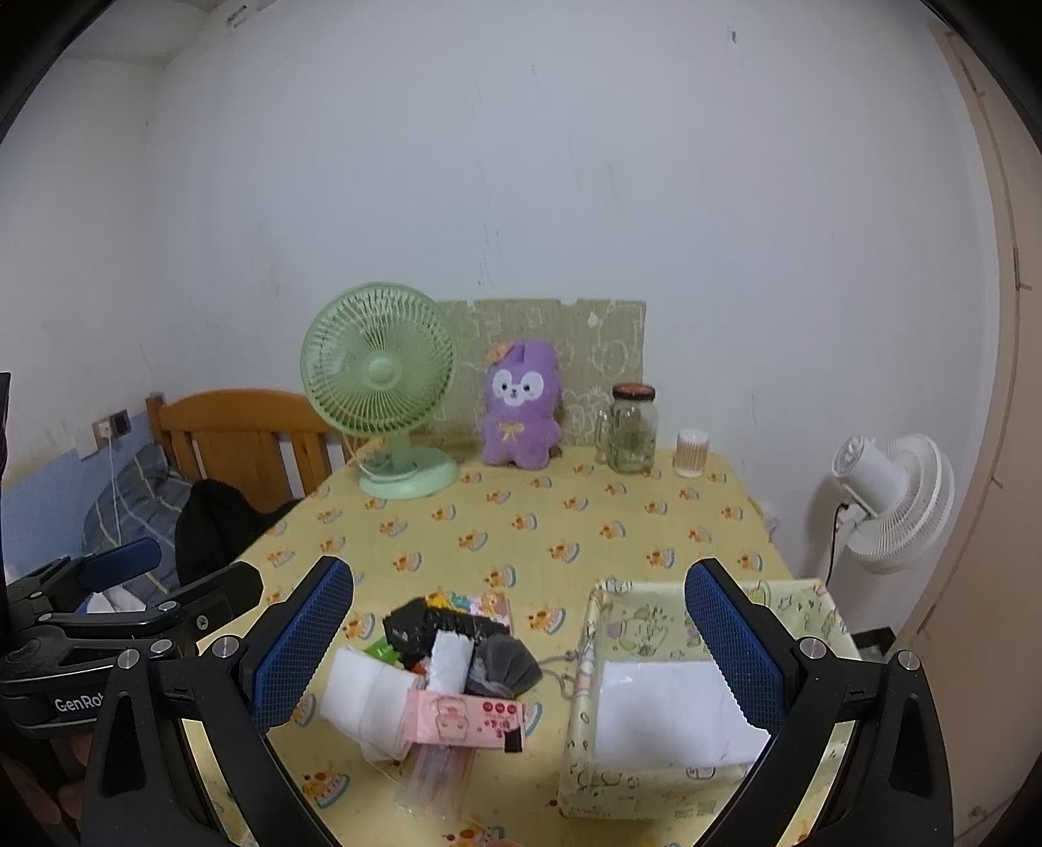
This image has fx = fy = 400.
Input: What's the grasp width for the purple plush?
A: 0.21 m
B: 0.12 m
Output: B
Input: dist the white cloth located at 663,716 to the pink tissue pack located at 436,718?
A: 0.17 m
B: 0.30 m
Output: A
Input: What's the 3D distance the purple plush located at 522,386 to the fabric storage box located at 635,621?
A: 0.24 m
B: 0.07 m
C: 0.46 m
D: 0.13 m
Output: C
Input: Which is nearer to us in this shot, the pink tissue pack or the fabric storage box?
A: the pink tissue pack
B: the fabric storage box
Output: A
Input: Check which of the purple plush and the white cloth located at 663,716 is farther from the camera.
A: the white cloth
B: the purple plush
Output: B
